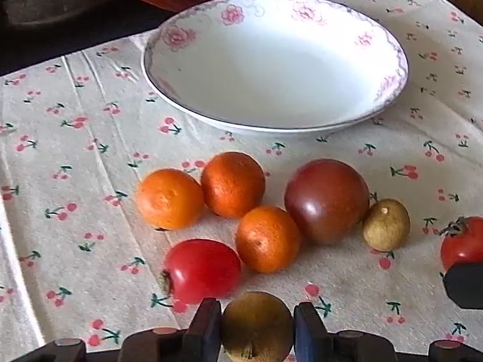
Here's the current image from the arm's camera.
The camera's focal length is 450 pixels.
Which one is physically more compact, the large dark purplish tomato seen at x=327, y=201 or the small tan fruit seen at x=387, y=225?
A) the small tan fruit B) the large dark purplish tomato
A) the small tan fruit

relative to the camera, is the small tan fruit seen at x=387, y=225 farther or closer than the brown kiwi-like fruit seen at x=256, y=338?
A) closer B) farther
B) farther

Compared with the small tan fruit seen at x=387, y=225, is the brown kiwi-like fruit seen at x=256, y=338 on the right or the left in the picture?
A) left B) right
A) left

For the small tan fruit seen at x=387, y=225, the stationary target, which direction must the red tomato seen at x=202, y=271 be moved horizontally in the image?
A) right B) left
A) right

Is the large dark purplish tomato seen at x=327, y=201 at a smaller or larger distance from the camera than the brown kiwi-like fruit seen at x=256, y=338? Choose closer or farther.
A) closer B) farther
B) farther

